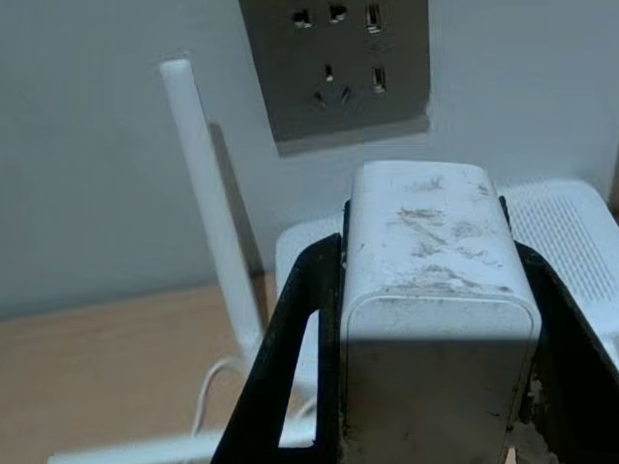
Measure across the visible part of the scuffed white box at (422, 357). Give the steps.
Actual size: about 3.2 cm
Edges: (342, 357), (532, 357)
Apparent size = 532 - 342 = 190 px
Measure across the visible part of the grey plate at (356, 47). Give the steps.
Actual size: about 8.5 cm
Edges: (255, 65), (429, 35)
Apparent size = sqrt((429 - 255)^2 + (65 - 35)^2) = 177 px
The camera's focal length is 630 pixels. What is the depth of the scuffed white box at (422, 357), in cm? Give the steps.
Depth = focal length * actual size / apparent size = 630 * 3.2 / 190 = 10.6 cm
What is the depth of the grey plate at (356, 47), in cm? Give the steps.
Depth = focal length * actual size / apparent size = 630 * 8.5 / 177 = 30.3 cm
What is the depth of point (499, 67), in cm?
33.0
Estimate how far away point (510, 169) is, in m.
0.388
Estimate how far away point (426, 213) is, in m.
0.121
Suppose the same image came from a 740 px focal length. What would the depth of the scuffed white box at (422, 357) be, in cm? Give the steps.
Depth = focal length * actual size / apparent size = 740 * 3.2 / 190 = 12.5 cm
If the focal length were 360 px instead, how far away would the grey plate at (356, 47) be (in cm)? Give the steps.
Depth = focal length * actual size / apparent size = 360 * 8.5 / 177 = 17.3 cm
